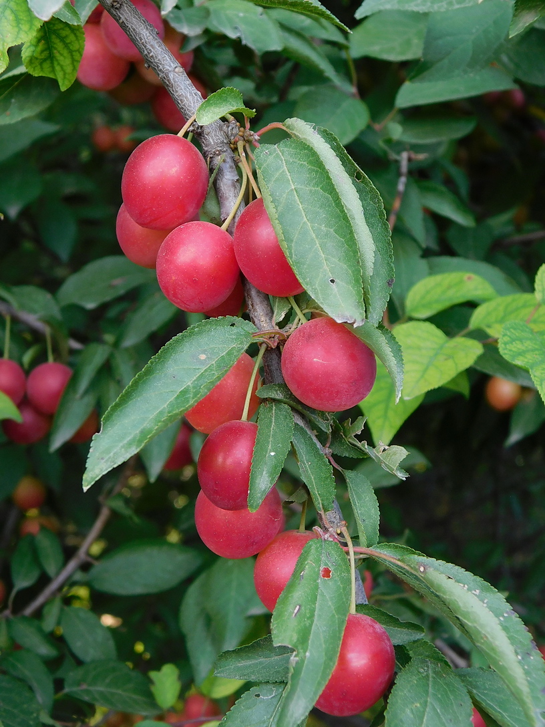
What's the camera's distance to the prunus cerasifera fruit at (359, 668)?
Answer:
Approximately 229 mm.
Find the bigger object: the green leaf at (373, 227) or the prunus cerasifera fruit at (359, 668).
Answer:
The green leaf.
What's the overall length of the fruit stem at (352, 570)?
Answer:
Approximately 21 mm.
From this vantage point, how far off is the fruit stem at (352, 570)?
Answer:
Approximately 236 mm.
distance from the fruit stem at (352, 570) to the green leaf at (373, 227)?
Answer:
Approximately 86 mm.
